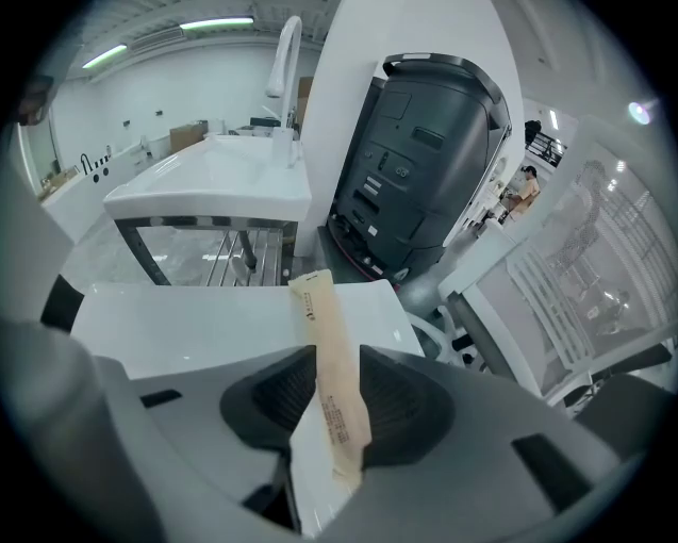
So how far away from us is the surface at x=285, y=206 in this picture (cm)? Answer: Approximately 26.5 cm.
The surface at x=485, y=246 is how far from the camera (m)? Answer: Approximately 0.303 m.
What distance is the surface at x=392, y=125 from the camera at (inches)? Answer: Approximately 19.7 in.
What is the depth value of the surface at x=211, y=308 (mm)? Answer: Approximately 130 mm.
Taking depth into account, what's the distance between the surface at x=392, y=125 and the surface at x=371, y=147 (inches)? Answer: Approximately 5.5 in.
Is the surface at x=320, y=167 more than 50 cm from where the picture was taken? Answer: Yes.
